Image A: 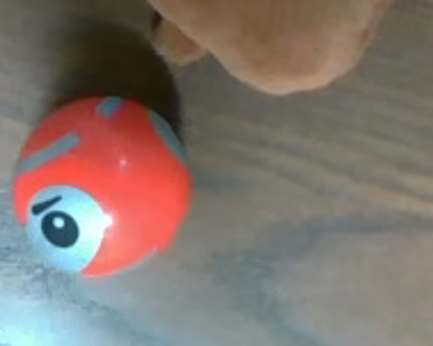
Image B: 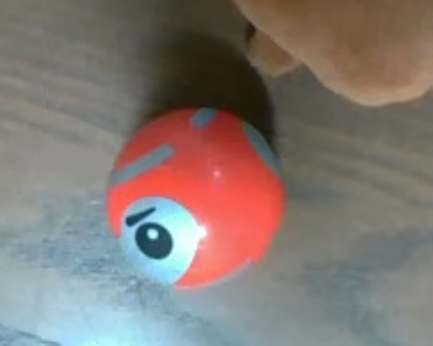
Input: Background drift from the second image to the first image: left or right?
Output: Left.
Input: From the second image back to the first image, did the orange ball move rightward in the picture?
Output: No.
